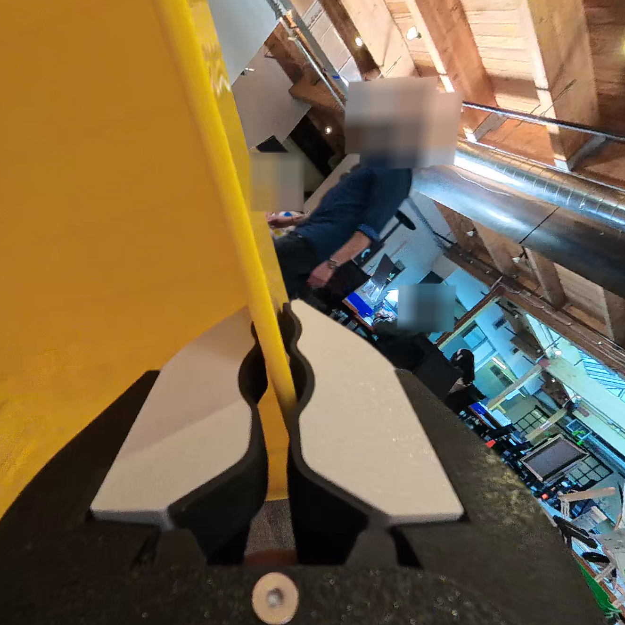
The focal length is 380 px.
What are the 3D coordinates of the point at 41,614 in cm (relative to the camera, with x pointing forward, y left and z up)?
(4.5, 3.6, -4.0)

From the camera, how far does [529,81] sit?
161.28 inches

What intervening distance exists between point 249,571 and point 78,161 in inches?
6.48

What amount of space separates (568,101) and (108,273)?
4.41m

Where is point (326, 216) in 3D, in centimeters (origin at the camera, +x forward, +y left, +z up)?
(168.7, -5.0, 40.8)

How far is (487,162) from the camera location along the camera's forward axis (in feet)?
13.93

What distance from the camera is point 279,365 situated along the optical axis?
0.09 meters

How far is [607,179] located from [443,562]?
15.629 feet

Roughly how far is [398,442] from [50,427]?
174mm

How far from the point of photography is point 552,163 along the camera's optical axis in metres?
4.25

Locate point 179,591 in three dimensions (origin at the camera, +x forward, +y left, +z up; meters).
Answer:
(0.046, 0.018, -0.037)

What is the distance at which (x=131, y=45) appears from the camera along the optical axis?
0.14 meters

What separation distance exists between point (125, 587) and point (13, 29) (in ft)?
0.59

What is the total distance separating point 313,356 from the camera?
3.89 inches

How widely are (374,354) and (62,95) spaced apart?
0.491ft

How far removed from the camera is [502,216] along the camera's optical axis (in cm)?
452.5

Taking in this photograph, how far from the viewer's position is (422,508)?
0.211ft

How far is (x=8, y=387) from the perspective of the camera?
18.4cm
